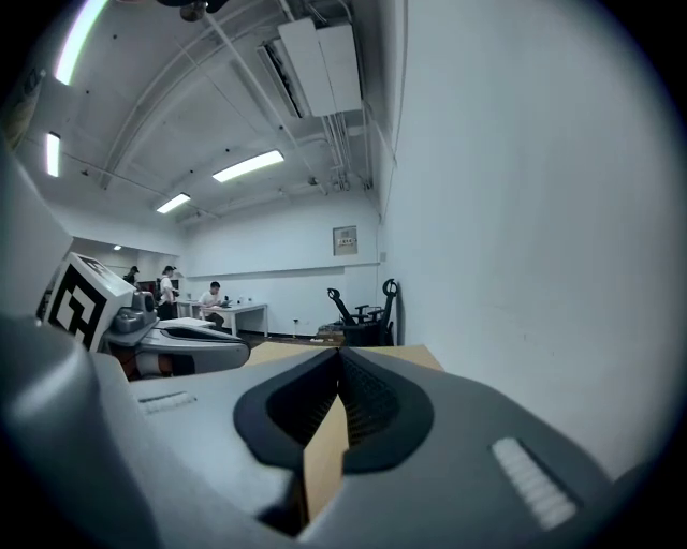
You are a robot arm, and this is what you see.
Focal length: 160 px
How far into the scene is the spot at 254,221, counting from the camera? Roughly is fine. 3.4 m
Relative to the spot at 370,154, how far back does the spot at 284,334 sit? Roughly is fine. 1.1 m
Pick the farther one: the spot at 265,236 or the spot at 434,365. the spot at 265,236
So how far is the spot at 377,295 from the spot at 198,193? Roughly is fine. 4.4 m
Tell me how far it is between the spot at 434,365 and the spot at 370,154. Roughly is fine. 2.6 m
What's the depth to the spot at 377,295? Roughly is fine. 2.8 m
